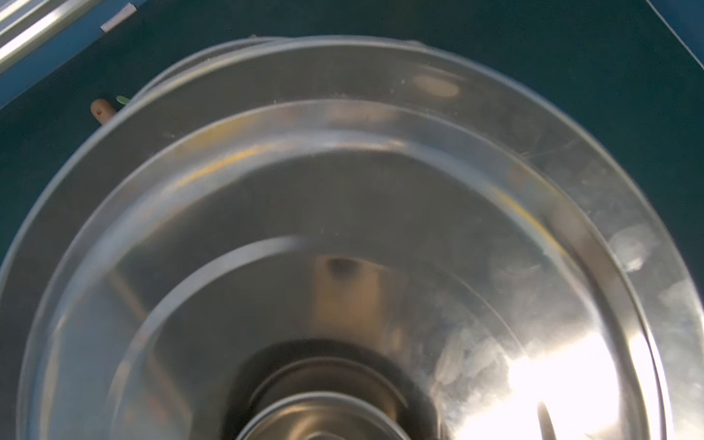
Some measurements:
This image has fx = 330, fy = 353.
How far is it from the surface at (96, 110) over to the surface at (104, 269)?
about 37.9 centimetres

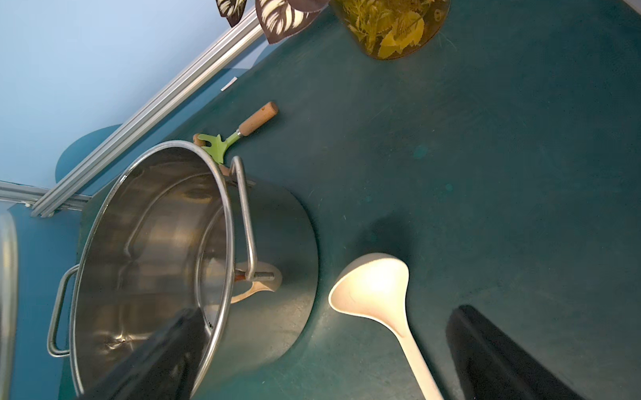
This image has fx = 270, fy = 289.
How far is it from the surface at (403, 14) over to the surface at (587, 110)?
about 22.0 centimetres

